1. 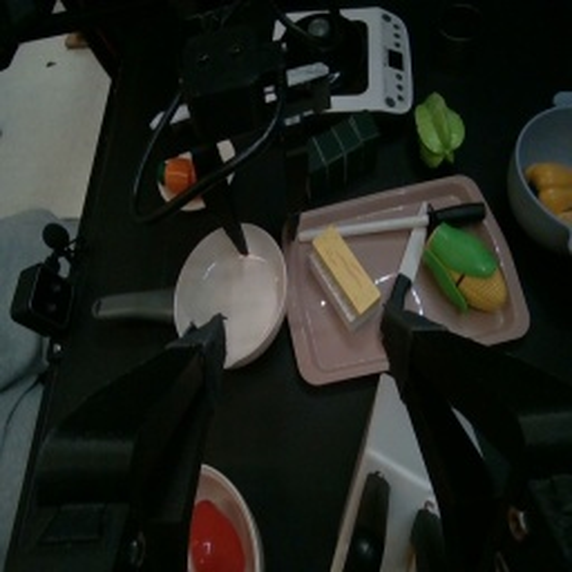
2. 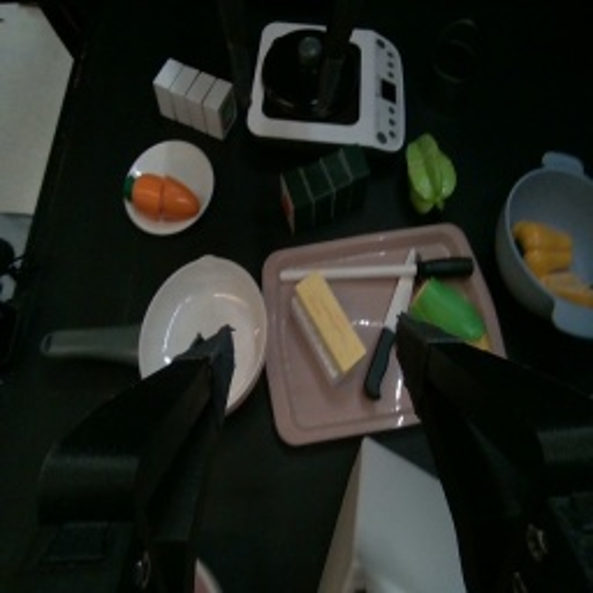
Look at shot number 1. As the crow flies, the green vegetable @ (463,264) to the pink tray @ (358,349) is 4.4 inches.
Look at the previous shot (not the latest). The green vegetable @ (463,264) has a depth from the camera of 12.6 inches.
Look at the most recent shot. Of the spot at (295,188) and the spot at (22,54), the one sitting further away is the spot at (22,54).
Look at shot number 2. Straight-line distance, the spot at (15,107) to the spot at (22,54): 8.7 inches.
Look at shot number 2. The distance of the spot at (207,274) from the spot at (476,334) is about 9.9 inches.
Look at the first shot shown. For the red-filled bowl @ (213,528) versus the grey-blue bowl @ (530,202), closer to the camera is the red-filled bowl.
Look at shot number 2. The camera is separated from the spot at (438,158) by 16.0 inches.
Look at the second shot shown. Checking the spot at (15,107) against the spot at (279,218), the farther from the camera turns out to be the spot at (15,107).
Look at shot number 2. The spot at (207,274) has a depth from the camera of 14.0 inches.
